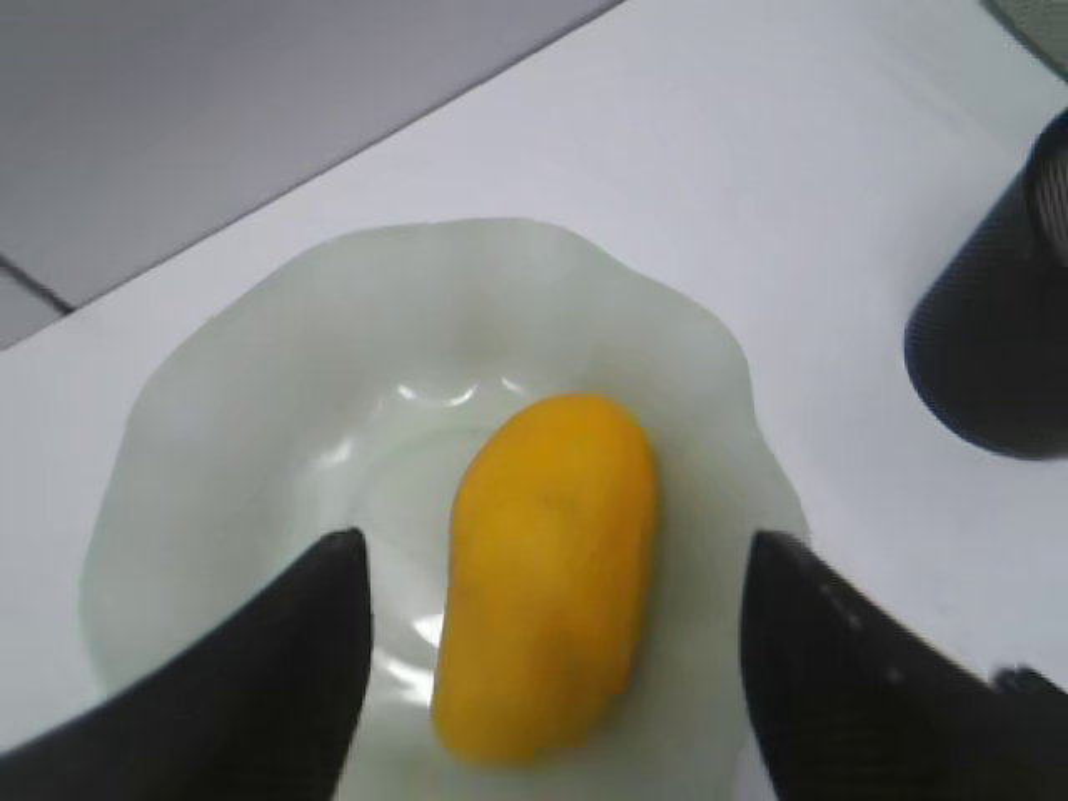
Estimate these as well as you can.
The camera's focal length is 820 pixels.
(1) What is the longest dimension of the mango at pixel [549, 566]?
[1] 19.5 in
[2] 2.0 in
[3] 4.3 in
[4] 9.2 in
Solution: 3
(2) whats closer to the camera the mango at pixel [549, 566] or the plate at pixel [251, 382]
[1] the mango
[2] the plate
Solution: 1
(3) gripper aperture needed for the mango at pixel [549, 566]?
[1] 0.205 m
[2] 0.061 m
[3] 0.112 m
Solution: 2
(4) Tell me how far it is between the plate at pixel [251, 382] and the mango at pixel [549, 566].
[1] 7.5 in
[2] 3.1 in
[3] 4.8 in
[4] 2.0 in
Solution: 3
